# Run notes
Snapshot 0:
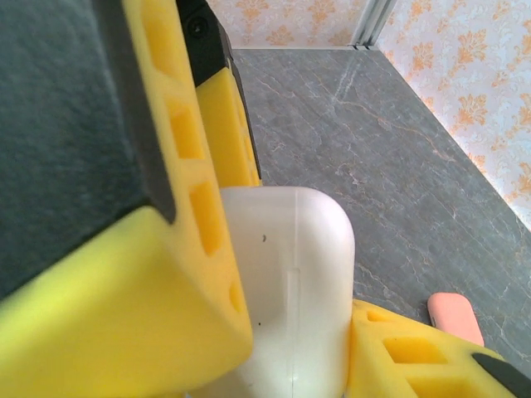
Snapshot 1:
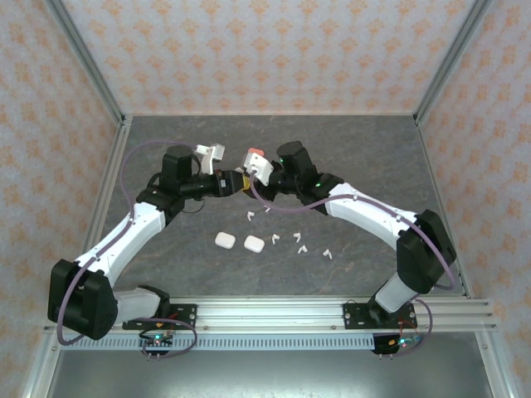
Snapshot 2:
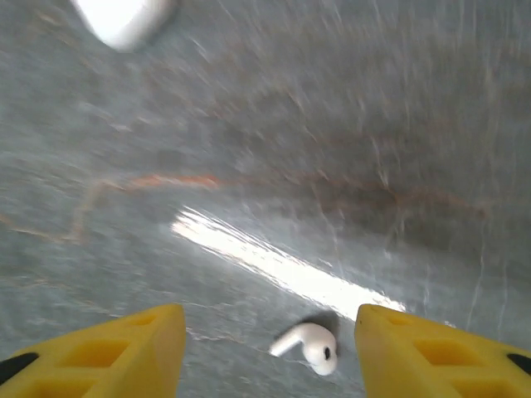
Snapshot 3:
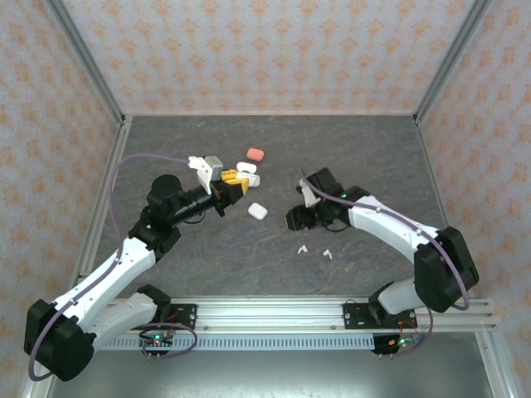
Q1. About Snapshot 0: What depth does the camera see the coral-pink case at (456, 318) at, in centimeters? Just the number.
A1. 31.2

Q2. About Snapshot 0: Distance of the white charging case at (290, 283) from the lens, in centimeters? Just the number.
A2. 7.1

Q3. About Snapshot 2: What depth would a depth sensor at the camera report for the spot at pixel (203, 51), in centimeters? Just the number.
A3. 14.7

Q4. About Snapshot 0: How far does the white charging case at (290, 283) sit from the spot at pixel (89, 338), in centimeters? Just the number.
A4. 4.0

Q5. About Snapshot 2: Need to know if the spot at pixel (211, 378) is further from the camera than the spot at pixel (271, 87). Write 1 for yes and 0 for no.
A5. 1

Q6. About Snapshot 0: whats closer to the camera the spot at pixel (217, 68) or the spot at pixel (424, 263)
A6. spot at pixel (217, 68)

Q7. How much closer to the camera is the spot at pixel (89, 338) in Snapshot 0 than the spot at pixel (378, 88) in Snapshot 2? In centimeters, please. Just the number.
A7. 8.0

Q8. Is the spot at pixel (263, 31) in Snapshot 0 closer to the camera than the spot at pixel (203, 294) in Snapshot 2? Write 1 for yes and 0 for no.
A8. 0

